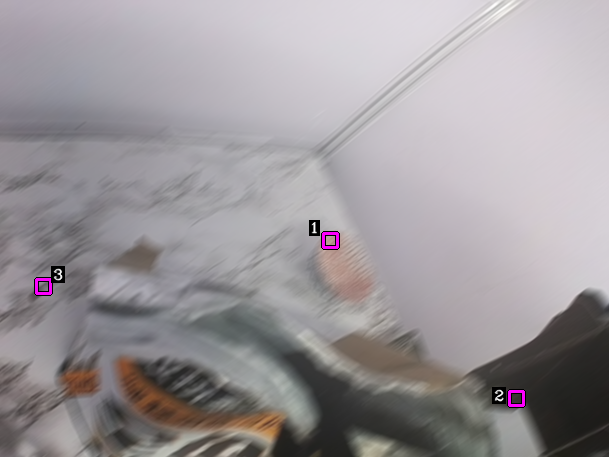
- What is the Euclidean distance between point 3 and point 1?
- roughly 41.8 centimetres
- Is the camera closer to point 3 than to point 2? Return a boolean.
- false
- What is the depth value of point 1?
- Somewhere near 52.6 centimetres.
